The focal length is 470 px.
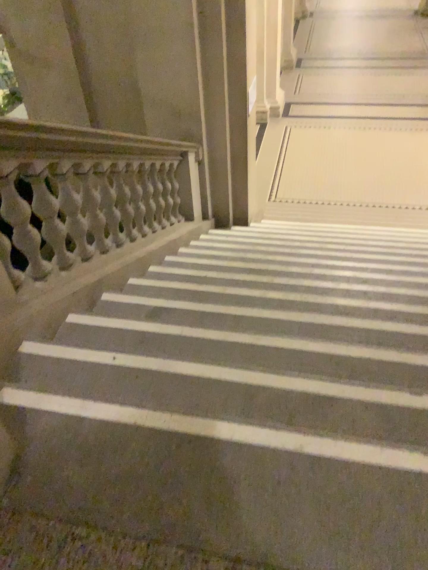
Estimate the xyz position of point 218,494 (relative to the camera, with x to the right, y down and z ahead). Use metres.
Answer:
(0.01, 0.54, 1.19)

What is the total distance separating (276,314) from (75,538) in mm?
1469

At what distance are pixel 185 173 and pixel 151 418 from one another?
3091 millimetres

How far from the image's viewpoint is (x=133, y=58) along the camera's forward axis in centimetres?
402

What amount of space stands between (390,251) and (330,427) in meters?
2.86

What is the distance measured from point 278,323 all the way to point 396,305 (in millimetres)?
734

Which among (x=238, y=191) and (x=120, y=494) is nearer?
(x=120, y=494)

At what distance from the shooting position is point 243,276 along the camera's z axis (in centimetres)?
305

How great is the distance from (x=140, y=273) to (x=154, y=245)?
425 mm

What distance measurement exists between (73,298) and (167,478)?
121 cm

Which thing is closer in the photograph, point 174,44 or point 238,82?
point 174,44

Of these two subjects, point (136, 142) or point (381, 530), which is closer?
point (381, 530)

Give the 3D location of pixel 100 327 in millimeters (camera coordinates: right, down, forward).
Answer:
(-497, 214, 2084)

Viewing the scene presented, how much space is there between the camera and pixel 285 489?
3.88 feet

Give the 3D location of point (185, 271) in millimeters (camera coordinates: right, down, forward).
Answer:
(-185, -48, 3119)

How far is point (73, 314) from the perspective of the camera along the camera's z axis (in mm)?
2170

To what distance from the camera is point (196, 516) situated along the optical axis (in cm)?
115

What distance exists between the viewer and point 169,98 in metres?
4.11

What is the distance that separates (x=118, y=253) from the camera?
9.53 feet

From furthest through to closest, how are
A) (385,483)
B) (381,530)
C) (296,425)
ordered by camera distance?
(296,425)
(385,483)
(381,530)

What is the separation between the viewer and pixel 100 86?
4297 millimetres

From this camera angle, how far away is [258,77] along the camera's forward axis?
15.6 feet

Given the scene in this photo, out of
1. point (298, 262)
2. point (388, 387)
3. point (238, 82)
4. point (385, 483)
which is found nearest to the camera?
point (385, 483)
